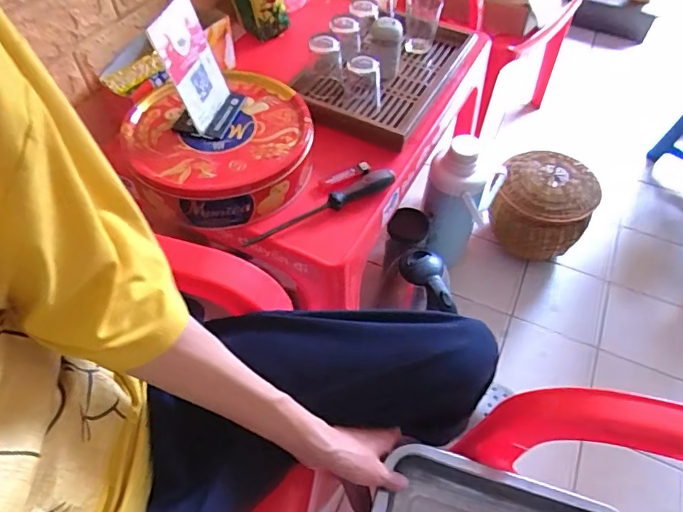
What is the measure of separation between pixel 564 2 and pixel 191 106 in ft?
3.45

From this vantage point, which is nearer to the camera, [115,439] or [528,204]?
[115,439]

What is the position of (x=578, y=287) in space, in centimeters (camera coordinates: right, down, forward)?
(60.3, 8.0, 125.9)

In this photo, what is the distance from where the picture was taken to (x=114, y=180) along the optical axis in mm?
358

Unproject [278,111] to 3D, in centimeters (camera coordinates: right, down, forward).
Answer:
(-9.5, -21.6, 74.0)

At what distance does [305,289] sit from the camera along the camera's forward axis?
0.72m

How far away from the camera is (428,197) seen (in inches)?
43.29

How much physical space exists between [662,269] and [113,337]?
143.0 centimetres

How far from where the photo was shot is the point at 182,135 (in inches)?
27.43

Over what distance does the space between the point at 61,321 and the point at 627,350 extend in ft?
4.03

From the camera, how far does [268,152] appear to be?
26.96 inches

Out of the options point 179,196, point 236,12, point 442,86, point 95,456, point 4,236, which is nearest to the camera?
point 4,236

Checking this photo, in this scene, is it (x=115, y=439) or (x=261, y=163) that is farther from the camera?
(x=261, y=163)

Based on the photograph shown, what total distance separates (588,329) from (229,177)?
0.96 m

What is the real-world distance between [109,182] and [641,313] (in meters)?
1.31

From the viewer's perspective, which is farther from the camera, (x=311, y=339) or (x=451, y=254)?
(x=451, y=254)

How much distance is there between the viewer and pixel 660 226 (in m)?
1.42

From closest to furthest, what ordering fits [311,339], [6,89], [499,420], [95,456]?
1. [6,89]
2. [95,456]
3. [311,339]
4. [499,420]

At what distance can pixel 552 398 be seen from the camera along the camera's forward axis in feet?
1.65

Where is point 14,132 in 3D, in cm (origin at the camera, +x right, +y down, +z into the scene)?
(-16.1, -6.1, 24.4)

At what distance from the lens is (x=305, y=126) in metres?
0.72

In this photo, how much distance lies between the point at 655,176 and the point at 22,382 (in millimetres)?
1729

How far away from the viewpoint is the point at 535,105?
1748 mm
